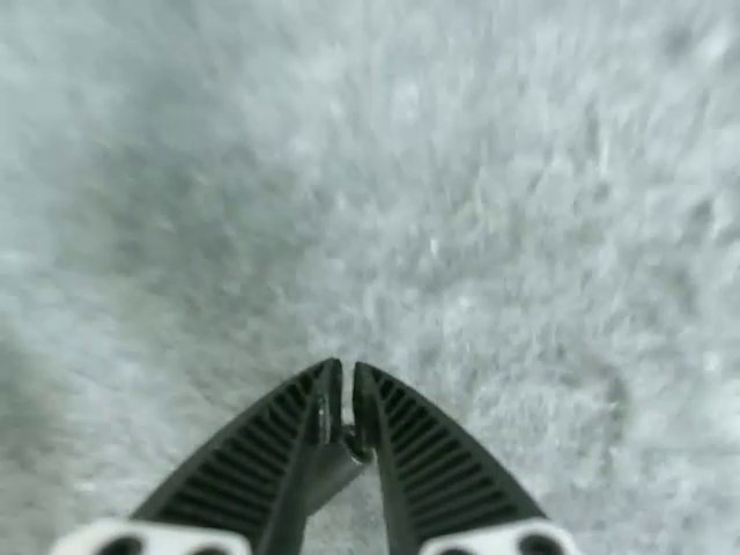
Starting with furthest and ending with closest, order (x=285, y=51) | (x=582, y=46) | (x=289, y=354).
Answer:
1. (x=289, y=354)
2. (x=285, y=51)
3. (x=582, y=46)

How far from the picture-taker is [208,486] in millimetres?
86

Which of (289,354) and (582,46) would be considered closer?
(582,46)

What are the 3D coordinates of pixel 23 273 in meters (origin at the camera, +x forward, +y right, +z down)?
(0.239, -0.164, -0.002)

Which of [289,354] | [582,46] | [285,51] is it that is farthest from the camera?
[289,354]

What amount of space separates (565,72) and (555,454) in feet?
0.428

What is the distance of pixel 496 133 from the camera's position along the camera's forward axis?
6.89 inches

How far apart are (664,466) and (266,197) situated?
0.562 ft

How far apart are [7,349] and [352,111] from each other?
7.97 inches

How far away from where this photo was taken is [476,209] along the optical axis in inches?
7.12

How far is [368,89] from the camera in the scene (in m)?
0.184

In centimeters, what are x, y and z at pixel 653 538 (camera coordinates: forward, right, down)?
(18.2, 9.4, 9.1)

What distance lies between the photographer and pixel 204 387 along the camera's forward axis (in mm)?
223

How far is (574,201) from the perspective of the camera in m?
0.172

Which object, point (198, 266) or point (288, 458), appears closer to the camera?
point (288, 458)

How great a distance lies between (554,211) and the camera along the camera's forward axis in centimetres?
17.4

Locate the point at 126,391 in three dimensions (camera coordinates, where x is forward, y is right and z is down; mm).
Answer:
(234, -115, 50)

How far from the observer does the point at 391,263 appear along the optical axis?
0.629ft

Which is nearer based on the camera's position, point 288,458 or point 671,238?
point 288,458

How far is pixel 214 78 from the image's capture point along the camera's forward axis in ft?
0.649

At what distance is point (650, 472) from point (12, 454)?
0.289 meters

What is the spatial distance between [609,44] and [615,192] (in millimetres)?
45

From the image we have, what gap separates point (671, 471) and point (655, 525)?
0.069 feet
